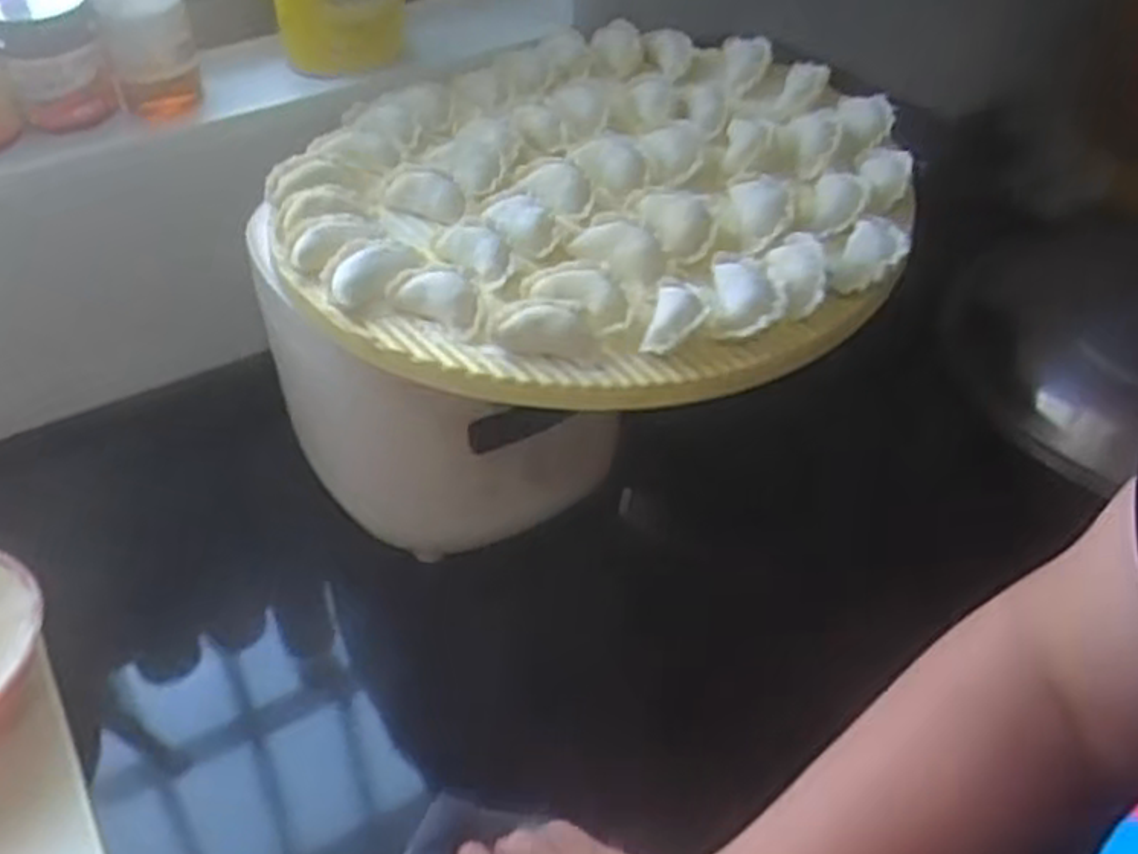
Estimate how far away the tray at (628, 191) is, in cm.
70.1
